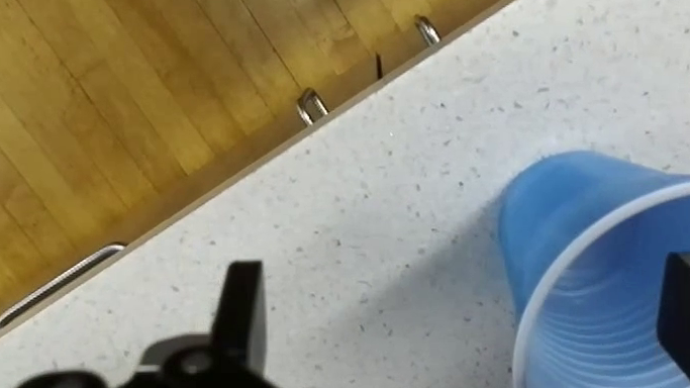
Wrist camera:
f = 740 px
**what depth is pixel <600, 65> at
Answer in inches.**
11.0 in

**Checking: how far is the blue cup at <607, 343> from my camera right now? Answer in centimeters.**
26.1 cm

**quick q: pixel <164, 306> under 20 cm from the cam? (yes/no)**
No

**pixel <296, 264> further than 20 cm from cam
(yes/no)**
Yes

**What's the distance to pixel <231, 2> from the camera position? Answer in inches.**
43.8 in

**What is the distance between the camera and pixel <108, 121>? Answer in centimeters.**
116.7 cm

